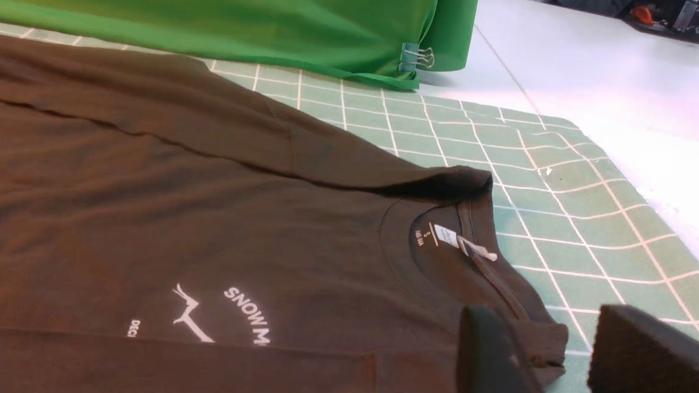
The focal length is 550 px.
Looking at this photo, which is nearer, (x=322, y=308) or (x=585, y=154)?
(x=322, y=308)

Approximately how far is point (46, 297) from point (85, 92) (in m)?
0.252

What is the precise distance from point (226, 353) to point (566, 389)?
197 millimetres

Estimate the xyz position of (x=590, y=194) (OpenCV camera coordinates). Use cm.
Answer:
(22.7, -0.2, 51.8)

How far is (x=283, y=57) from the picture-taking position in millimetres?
642

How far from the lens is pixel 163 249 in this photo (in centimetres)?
35.2

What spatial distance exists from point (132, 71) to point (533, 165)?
0.406 m

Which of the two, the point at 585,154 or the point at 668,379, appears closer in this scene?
the point at 668,379

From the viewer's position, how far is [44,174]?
390 millimetres

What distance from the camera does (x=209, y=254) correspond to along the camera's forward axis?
35.7 centimetres

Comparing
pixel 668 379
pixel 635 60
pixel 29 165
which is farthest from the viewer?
pixel 635 60

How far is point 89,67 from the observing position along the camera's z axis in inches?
20.08

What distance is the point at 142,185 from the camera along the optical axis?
402 mm

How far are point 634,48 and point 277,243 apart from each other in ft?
3.338

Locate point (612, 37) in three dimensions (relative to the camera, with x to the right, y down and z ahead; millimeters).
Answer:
(551, -335, 1160)

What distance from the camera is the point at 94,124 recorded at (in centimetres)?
45.7

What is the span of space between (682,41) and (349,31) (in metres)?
1.034

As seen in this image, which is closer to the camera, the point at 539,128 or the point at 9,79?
the point at 9,79

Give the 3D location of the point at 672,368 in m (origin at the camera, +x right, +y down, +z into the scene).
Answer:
(0.051, 0.027, 0.088)

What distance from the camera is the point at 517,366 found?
3.58 inches

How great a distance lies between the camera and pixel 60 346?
277mm

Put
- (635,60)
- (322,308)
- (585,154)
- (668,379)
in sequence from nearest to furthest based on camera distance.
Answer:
(668,379)
(322,308)
(585,154)
(635,60)

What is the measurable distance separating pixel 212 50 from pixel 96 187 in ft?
0.965
